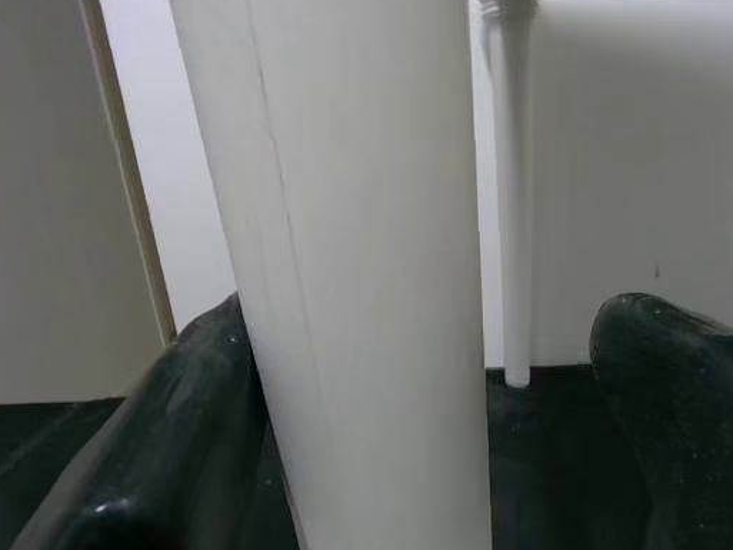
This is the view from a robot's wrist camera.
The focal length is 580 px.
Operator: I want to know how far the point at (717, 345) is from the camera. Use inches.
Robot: 2.7 inches
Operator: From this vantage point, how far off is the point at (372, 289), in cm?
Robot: 7.2 centimeters
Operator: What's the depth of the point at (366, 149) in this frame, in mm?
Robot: 68 millimeters
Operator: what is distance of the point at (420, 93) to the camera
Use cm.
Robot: 6.9 centimeters
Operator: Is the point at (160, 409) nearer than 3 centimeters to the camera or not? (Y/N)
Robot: N
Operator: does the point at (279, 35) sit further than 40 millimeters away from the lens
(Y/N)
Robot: Y
